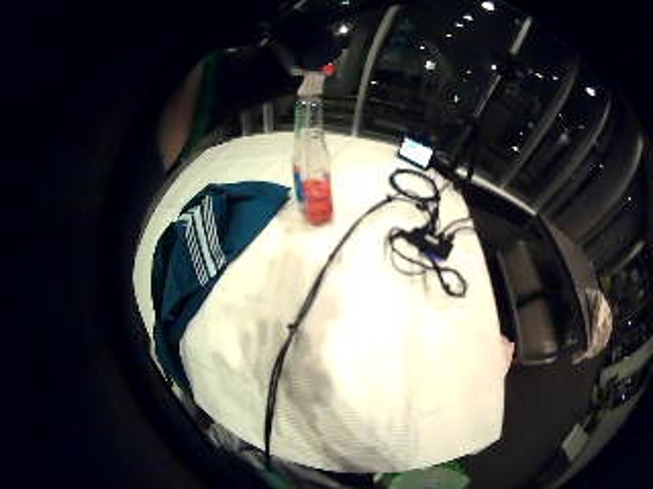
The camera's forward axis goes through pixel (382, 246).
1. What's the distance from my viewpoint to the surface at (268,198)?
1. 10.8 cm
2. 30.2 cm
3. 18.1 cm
2
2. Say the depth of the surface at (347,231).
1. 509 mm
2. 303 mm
2
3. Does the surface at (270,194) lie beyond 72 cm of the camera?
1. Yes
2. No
2
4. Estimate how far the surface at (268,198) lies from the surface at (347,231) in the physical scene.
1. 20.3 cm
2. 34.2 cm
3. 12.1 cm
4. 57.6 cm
1
